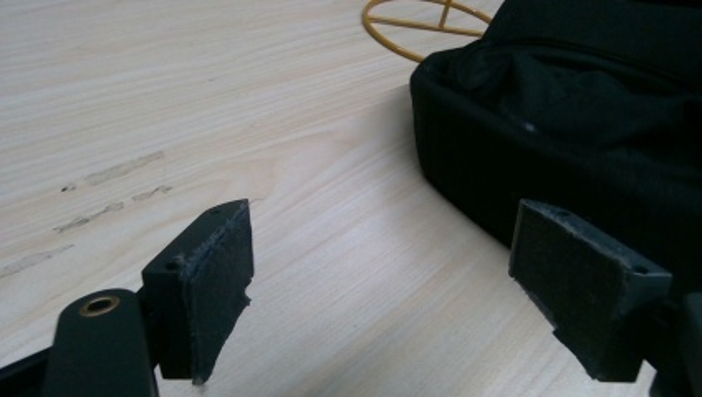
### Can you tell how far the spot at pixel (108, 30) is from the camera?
The spot at pixel (108, 30) sits about 27.9 cm away.

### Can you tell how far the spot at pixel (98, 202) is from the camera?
The spot at pixel (98, 202) sits about 17.9 cm away.

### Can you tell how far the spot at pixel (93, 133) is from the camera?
The spot at pixel (93, 133) sits about 20.8 cm away.

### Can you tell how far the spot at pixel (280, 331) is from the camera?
The spot at pixel (280, 331) sits about 15.3 cm away.

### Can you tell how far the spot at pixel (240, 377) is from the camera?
The spot at pixel (240, 377) sits about 13.9 cm away.

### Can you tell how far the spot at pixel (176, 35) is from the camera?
The spot at pixel (176, 35) sits about 29.0 cm away.

